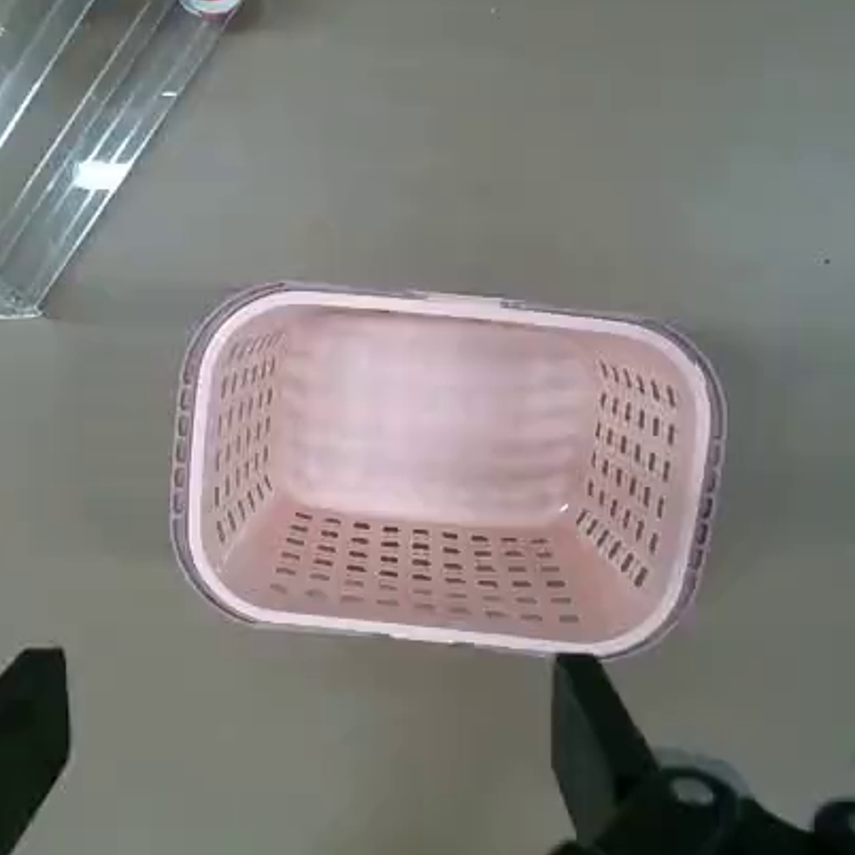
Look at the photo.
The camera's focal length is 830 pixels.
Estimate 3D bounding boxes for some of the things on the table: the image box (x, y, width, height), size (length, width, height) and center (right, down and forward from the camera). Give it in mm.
pink plastic basket: [172, 285, 551, 372], [292, 195, 175], [5, 12, 546] mm

